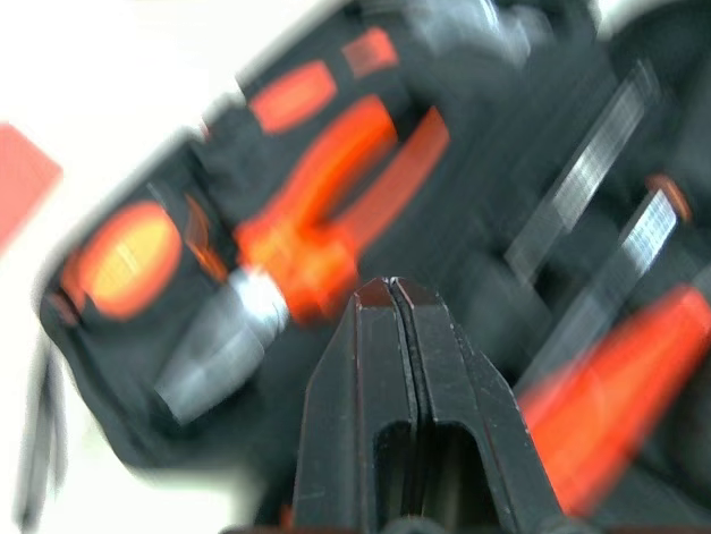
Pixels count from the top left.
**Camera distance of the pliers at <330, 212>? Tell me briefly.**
16.5 cm, roughly.

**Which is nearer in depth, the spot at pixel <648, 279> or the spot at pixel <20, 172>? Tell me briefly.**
It looks like the spot at pixel <648, 279> is nearer.

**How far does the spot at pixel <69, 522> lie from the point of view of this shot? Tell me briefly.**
It's about 14.8 cm away.

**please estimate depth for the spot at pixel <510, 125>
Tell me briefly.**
Depth: 15.4 cm.

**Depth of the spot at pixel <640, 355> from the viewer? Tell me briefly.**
Maybe 10.5 cm.

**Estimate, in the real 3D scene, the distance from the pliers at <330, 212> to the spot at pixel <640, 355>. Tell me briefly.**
It comes to 10.6 cm.

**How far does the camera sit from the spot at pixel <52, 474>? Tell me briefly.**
Looks like 15.8 cm.

